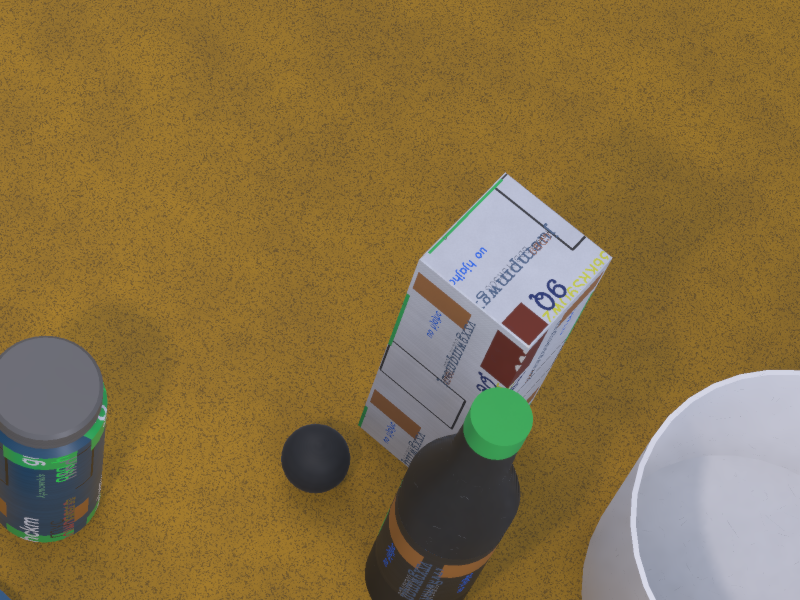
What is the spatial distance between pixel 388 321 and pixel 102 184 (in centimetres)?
19.6

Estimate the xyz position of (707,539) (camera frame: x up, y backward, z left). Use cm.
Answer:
(-14.2, -112.9, -18.3)

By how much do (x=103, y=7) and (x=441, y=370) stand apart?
384 mm

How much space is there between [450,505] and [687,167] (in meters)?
0.400

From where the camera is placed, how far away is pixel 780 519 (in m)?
1.143

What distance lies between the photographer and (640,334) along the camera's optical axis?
1.190 metres

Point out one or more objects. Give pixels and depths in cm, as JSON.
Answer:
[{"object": "jar", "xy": [50, 438], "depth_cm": 93.6}, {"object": "bottle", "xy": [452, 505], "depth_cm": 94.0}]

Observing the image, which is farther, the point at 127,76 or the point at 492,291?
the point at 127,76

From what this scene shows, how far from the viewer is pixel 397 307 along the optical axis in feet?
3.837

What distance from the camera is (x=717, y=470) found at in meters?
1.151

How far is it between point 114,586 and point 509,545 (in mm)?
229

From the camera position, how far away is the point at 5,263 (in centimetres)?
113.9

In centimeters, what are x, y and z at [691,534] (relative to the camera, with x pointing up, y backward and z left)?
(-13.9, -112.9, -17.3)

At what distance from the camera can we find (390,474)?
1.118m

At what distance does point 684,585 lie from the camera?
1.113 m

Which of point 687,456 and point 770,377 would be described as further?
point 687,456

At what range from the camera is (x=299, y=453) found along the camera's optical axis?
1.076 m

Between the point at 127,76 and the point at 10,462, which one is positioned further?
the point at 127,76
